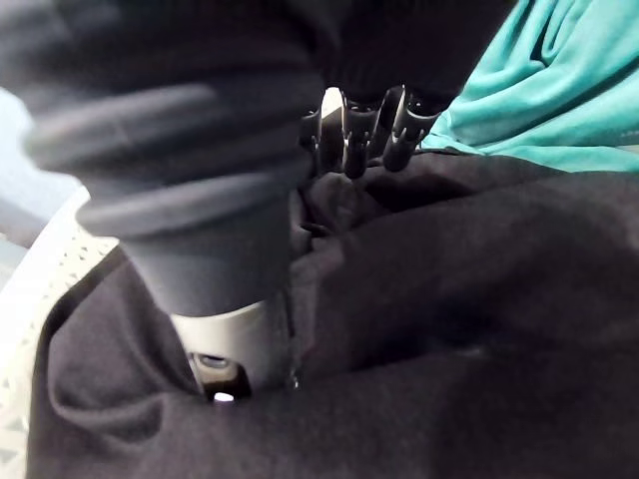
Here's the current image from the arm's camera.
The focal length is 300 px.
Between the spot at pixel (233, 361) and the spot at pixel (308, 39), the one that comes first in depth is the spot at pixel (308, 39).
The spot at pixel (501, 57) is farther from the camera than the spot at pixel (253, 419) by 9.8 centimetres.
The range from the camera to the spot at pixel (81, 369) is 10.1 centimetres.
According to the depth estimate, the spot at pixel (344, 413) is 7.6 centimetres from the camera.
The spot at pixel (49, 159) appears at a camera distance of 4.4 centimetres.
